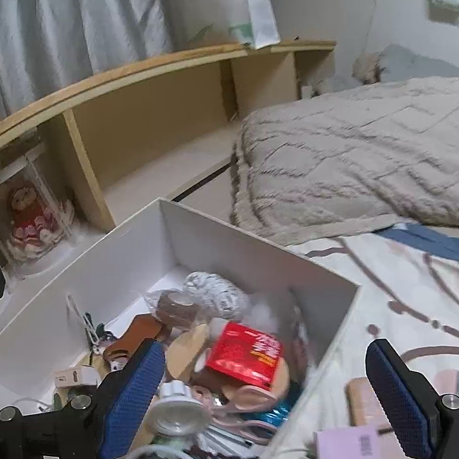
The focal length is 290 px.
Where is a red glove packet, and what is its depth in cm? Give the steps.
Location: (244, 353)
Endpoints: (215, 343), (276, 365)
Size in the image = √((276 − 215)² + (365 − 343)²) = 65 px
True size ≈ 6.1 cm
Distance = focal length × true size / size in the image = 290 × 6.1 / 65 = 27.2 cm
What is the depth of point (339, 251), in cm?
43.2
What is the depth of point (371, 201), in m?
0.454
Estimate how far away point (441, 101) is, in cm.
47.5
